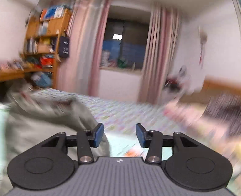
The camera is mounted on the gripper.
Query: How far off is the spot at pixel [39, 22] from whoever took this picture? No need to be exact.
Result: Roughly 1.6 m from the viewpoint.
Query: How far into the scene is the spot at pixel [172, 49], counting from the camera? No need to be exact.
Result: Its depth is about 2.0 m.
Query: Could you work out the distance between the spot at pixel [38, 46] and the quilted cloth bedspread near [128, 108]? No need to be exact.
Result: Just about 2.1 m.
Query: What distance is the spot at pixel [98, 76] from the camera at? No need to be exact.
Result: Roughly 2.1 m from the viewpoint.
